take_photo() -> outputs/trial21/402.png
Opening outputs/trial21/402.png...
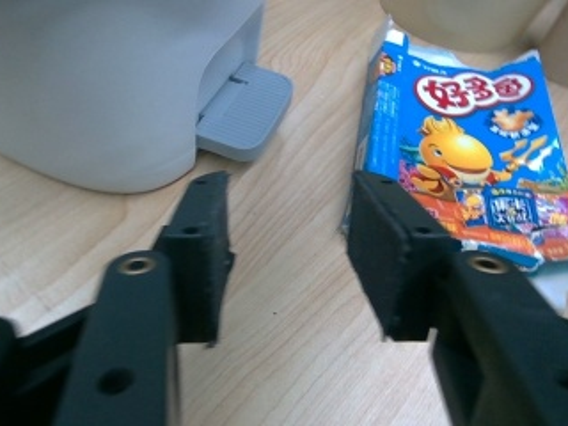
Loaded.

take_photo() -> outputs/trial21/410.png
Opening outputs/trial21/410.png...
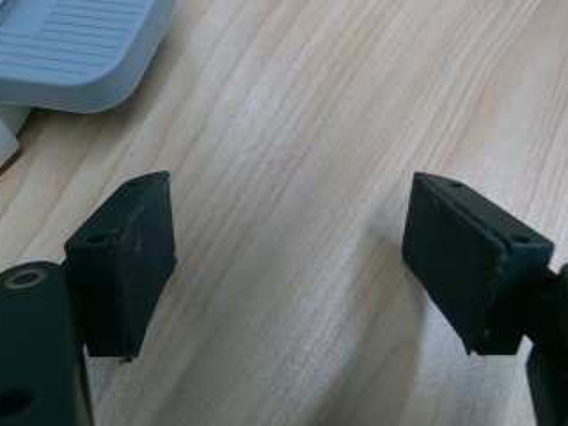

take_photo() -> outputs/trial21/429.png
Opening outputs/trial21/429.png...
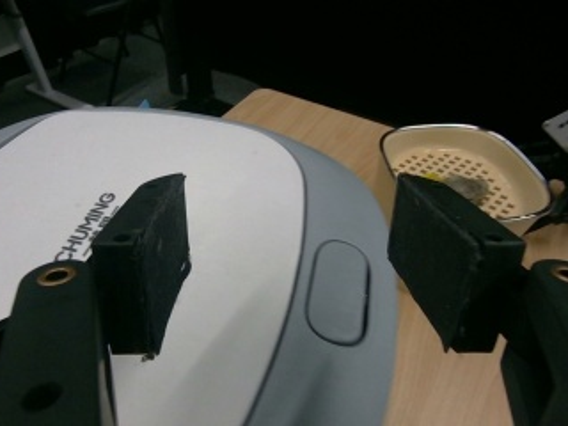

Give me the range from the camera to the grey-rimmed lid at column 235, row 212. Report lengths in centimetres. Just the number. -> 15.7
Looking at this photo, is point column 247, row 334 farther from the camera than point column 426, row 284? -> yes
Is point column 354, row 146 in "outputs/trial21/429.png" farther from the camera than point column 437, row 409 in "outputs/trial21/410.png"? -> yes
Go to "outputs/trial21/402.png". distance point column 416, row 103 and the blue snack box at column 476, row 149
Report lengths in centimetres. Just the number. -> 4.8
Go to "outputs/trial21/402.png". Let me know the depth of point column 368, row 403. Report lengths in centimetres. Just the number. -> 17.5
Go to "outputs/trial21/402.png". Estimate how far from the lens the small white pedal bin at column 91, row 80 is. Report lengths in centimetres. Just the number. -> 14.6
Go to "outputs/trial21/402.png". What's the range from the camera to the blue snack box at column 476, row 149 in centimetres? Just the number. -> 24.7
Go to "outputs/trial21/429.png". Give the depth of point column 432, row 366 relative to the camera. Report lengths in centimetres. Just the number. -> 37.3
